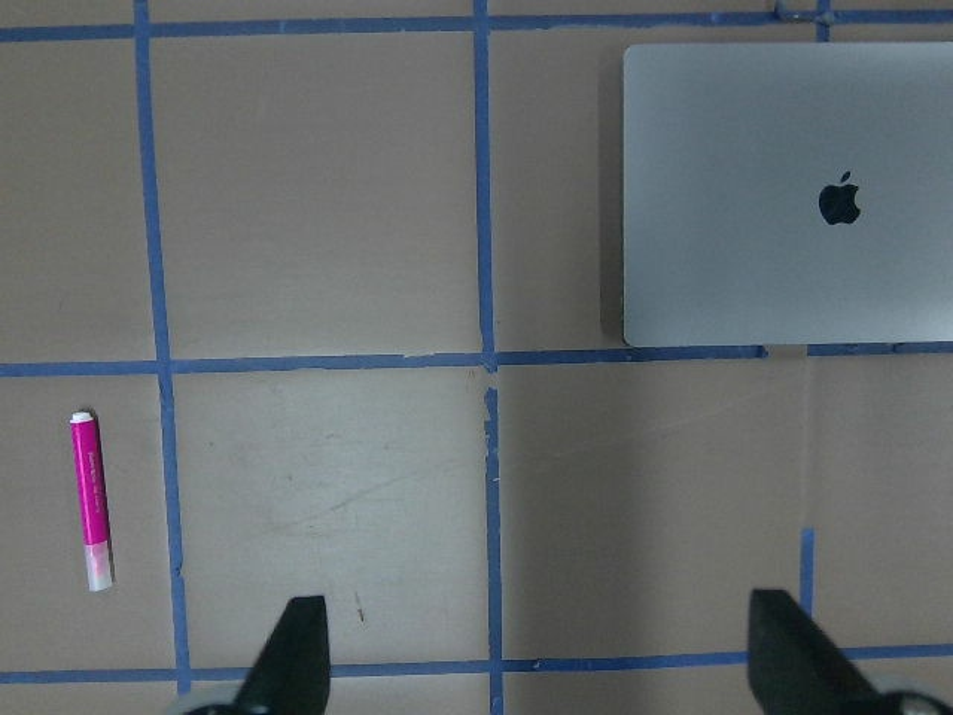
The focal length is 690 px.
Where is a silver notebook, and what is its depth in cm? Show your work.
Pixel: (789, 194)
Edges: (787, 43), (789, 344)
Apparent span = √((789 − 787)² + (344 − 43)²) = 301 px
True span ≈ 21.2 cm
Distance from the camera = focal length × true span / apparent span = 690 × 21.2 / 301 = 48.6 cm
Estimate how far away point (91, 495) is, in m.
0.498
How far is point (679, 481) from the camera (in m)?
0.520
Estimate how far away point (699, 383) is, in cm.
51.2
